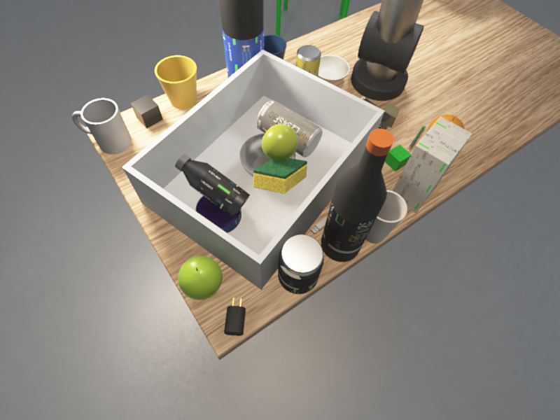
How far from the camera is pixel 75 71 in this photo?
7.201 feet

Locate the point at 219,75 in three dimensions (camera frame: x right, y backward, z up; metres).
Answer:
(-0.153, -0.951, 0.340)

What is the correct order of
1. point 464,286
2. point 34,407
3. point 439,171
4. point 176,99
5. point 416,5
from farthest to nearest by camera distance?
point 464,286 > point 34,407 > point 176,99 > point 416,5 > point 439,171

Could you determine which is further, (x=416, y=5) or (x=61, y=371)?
(x=61, y=371)

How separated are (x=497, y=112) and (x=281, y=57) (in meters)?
0.540

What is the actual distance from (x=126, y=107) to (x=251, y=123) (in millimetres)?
1467

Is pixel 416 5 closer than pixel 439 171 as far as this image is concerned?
No

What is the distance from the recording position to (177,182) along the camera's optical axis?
2.554 feet

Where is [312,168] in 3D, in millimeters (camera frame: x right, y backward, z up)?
(70, -807, 89)

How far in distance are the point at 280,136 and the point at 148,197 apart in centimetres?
26.2

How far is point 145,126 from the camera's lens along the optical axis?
850 mm

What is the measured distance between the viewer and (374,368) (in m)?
1.416

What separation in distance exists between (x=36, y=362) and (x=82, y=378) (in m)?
0.188

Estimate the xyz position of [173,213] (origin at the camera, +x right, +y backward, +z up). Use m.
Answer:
(-0.187, -0.661, -0.006)

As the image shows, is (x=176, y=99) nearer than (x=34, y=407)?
Yes

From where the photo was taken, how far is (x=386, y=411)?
1.345 meters

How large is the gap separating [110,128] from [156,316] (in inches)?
37.46

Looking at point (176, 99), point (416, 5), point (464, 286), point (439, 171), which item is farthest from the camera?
point (464, 286)

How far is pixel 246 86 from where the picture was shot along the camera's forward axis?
82.8cm

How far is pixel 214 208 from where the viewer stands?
0.708 metres

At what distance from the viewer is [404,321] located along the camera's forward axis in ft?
4.951

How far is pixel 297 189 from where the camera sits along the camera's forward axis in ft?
2.553

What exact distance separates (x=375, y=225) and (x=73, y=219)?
59.56 inches
